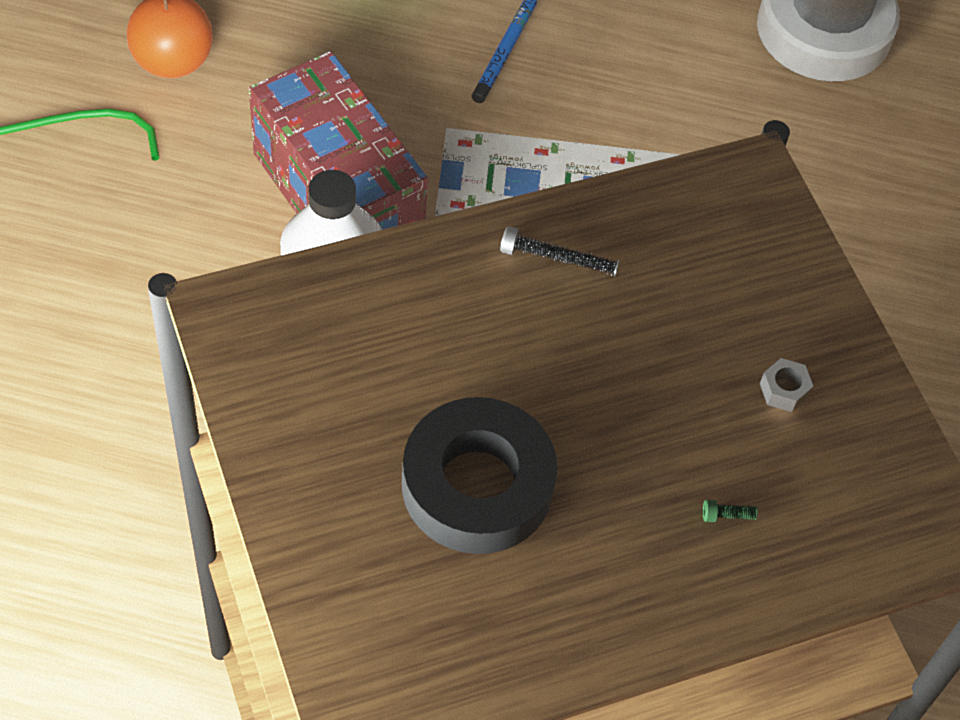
Question: From this vantage point, how far off is the box at <333, 134>?
[1] 0.28 meters
[2] 0.60 meters
[3] 1.29 meters
Answer: [3]

Question: Is it the case that the bolt at <727, 511> is closer to the camera than pixel <523, 188>?
[1] No
[2] Yes
Answer: [2]

Question: Judging from the image, how far is pixel <326, 107> from pixel <853, 24>?
[1] 0.44 meters
[2] 0.29 meters
Answer: [1]

Question: Roughly how far is the box at <333, 134> from the bolt at <727, 511> in the actual scene?
[1] 0.32 meters
[2] 0.16 meters
[3] 0.63 meters
Answer: [3]

Question: I want to know how far pixel <326, 107> is from the camera.
[1] 0.77 meters
[2] 1.31 meters
Answer: [2]

Question: What's the z-distance of pixel <380, 704> from the camera?
[1] 0.47 meters
[2] 1.05 meters
[3] 0.70 meters
Answer: [3]

Question: Where along the depth axis is pixel <287, 153>, counting from the camera?
[1] 2.49 meters
[2] 1.30 meters
Answer: [2]

Question: Is pixel <782, 212> or pixel <853, 24> the nearer one?
[1] pixel <782, 212>
[2] pixel <853, 24>
Answer: [1]

